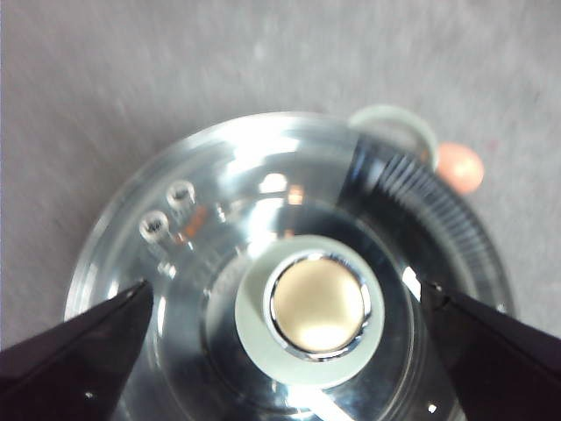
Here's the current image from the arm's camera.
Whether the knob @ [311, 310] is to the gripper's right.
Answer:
Yes.
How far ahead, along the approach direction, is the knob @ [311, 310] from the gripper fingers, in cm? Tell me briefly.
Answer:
The knob @ [311, 310]: 3.0cm.
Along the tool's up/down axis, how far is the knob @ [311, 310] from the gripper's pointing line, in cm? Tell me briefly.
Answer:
Should be 2.8cm down.
